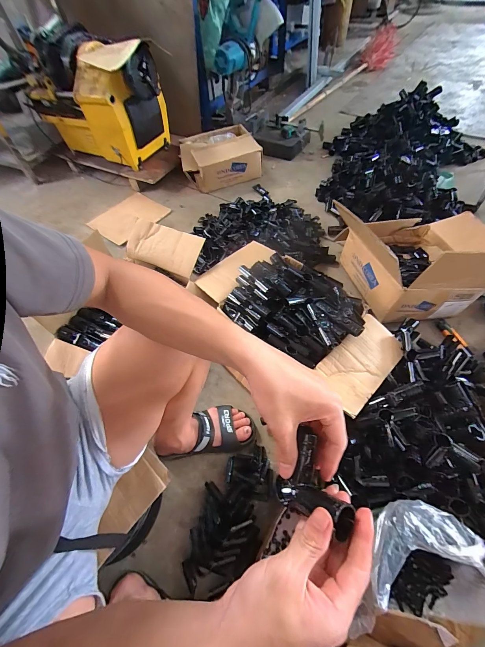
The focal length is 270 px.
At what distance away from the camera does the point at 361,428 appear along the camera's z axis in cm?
62.2

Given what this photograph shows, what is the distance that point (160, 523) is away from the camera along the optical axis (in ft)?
2.03

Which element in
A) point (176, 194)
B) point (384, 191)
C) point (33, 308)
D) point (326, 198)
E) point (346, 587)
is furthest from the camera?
point (176, 194)

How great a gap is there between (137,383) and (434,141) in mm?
1690

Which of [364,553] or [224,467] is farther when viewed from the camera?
[224,467]

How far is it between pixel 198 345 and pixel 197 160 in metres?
1.25

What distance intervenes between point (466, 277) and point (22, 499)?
97.8cm

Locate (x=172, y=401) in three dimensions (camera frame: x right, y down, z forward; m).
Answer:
(-0.121, 0.135, 0.475)

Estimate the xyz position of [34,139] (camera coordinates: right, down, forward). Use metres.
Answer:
(-1.130, -0.998, 1.488)

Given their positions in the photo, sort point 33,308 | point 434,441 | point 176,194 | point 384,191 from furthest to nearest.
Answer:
point 176,194
point 384,191
point 434,441
point 33,308

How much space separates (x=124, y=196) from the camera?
1423 millimetres

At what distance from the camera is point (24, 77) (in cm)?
130.4

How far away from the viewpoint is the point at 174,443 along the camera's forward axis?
0.61 meters

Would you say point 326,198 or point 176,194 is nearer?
point 326,198

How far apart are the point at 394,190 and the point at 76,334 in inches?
47.04

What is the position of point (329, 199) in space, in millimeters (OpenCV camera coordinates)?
(373, -532, 1175)

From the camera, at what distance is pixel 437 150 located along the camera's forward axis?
1.29 metres

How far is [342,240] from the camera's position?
106.0cm

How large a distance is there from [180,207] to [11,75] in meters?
1.04

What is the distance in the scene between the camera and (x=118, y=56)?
3.596 ft

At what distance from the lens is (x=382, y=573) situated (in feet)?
1.47

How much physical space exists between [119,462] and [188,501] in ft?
0.77

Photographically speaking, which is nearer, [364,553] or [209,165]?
[364,553]
